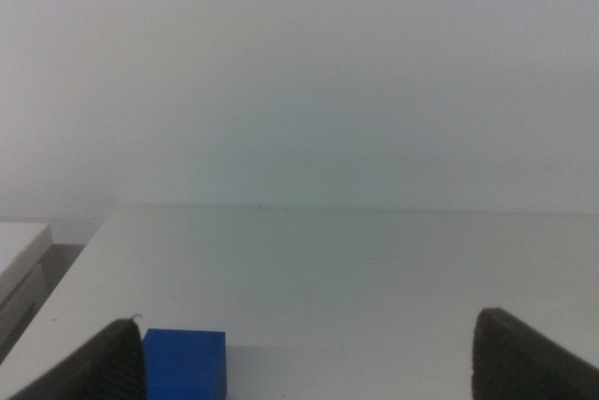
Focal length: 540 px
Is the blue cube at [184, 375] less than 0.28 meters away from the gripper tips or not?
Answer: yep
